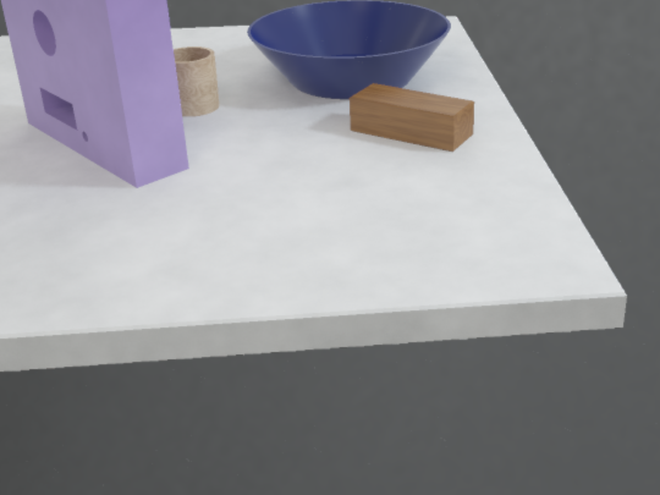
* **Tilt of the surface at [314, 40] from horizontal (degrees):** 53
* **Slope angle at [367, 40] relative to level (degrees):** 52
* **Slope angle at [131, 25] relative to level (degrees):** 90
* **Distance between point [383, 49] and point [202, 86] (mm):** 251
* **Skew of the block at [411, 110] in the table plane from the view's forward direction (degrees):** 56
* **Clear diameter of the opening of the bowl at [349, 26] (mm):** 219
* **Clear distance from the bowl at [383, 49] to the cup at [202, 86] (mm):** 44
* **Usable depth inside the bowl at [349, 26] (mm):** 55
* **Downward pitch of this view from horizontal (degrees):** 31
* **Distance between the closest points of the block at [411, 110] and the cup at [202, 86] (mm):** 157
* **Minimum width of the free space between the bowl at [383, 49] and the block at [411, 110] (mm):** 20
